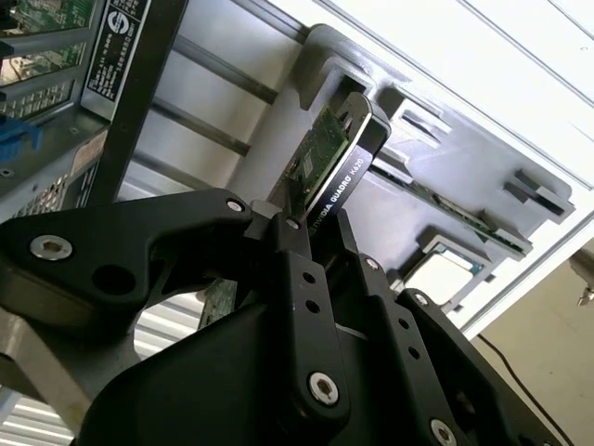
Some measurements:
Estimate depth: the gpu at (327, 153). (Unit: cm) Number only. 13.8
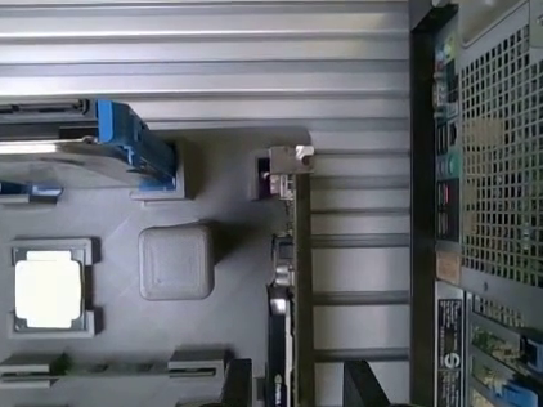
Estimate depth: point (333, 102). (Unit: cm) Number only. 34.8
